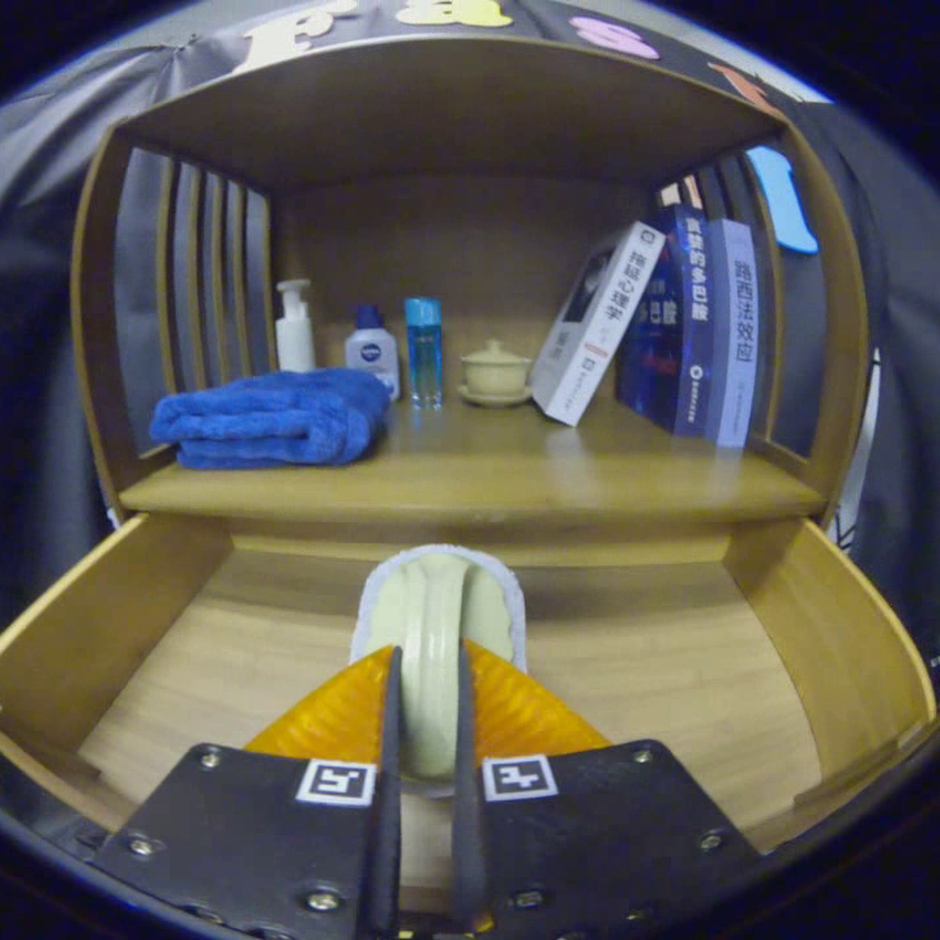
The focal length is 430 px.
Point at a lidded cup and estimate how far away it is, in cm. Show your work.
Pixel: (496, 374)
Opposite edges: (462, 370), (528, 378)
Apparent size = √((528 − 462)² + (378 − 370)²) = 66 px
Actual size ≈ 7.2 cm
Distance = focal length × actual size ÷ apparent size = 430 × 7.2 ÷ 66 = 46.9 cm
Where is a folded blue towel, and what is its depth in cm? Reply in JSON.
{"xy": [270, 419], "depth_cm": 27.8}
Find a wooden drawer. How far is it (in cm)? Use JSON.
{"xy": [86, 626], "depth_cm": 20.1}
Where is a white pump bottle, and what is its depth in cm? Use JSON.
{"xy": [294, 327], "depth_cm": 45.6}
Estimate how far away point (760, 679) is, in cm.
20.7
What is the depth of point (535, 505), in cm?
23.8
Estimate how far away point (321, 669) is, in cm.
26.5
